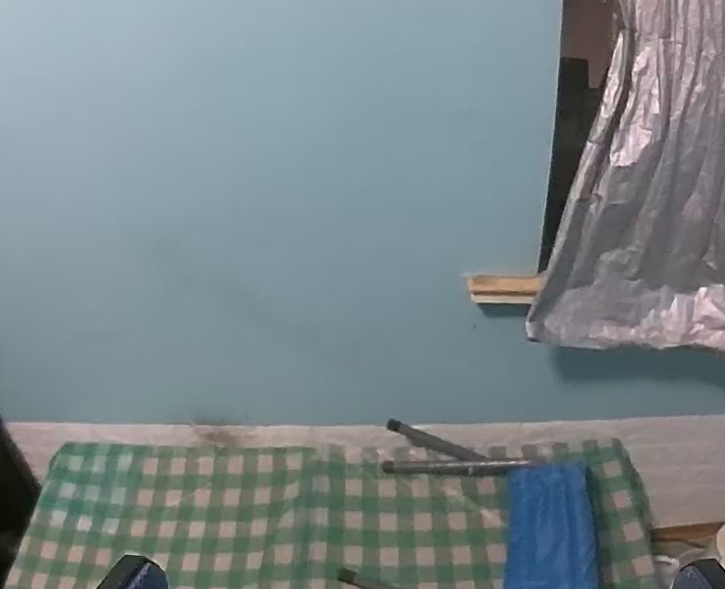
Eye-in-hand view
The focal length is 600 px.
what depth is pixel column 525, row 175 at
822 mm
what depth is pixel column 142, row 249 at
930 mm
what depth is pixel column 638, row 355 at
979 mm
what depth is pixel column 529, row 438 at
1093 mm
